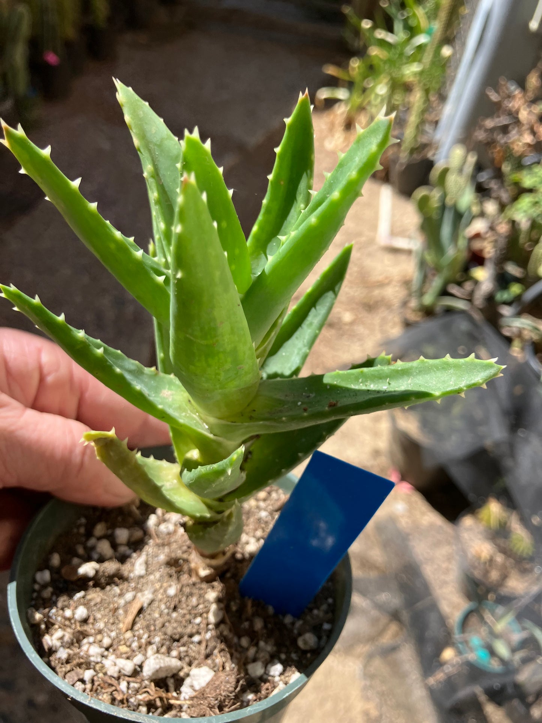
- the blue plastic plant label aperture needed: 2.3 cm
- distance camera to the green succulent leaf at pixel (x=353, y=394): 21.3 cm
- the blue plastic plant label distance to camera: 25.2 cm
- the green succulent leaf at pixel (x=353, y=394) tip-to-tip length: 7.7 cm
